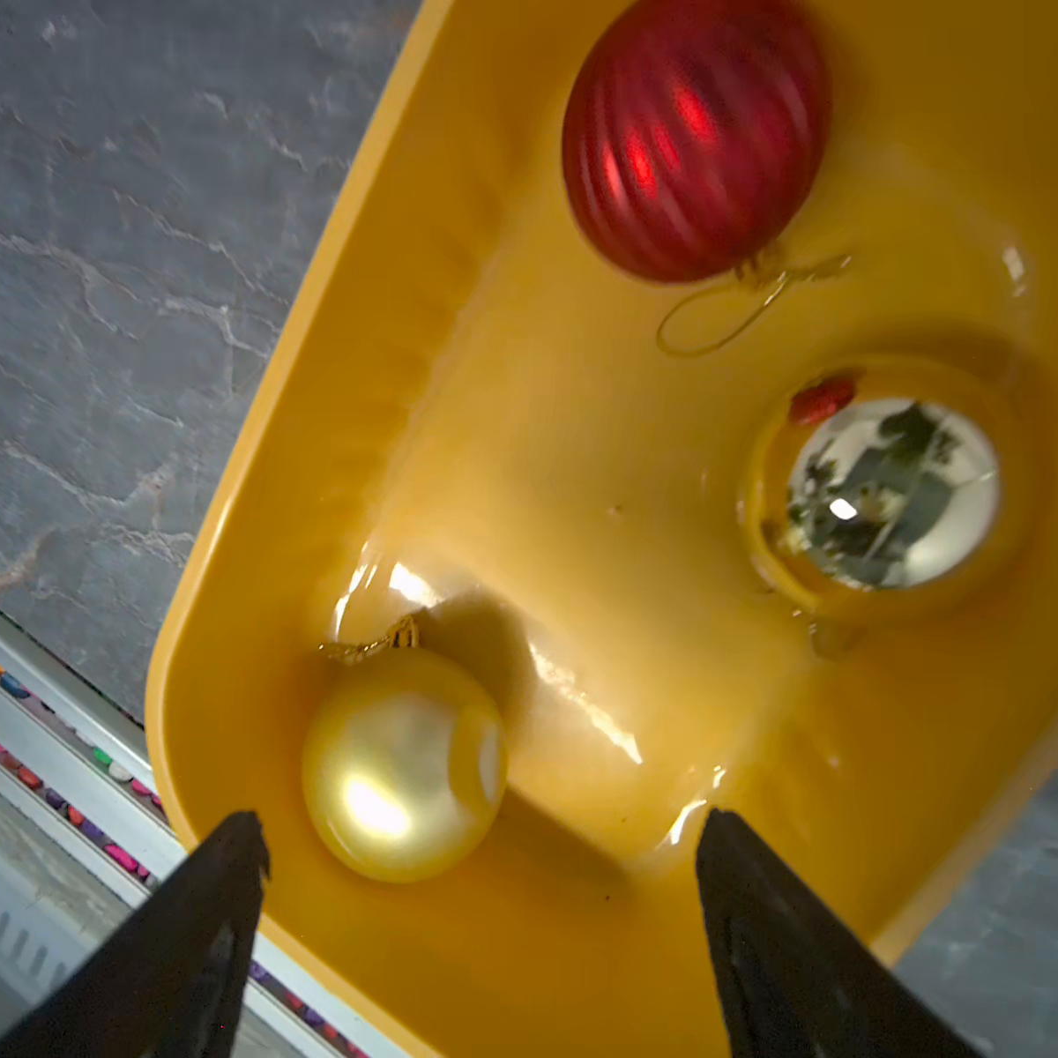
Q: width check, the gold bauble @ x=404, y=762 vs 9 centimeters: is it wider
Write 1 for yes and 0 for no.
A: 0
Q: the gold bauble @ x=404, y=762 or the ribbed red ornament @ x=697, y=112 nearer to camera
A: Going with the ribbed red ornament.
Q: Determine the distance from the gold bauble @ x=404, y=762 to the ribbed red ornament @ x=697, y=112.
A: Roughly 15.1 centimeters.
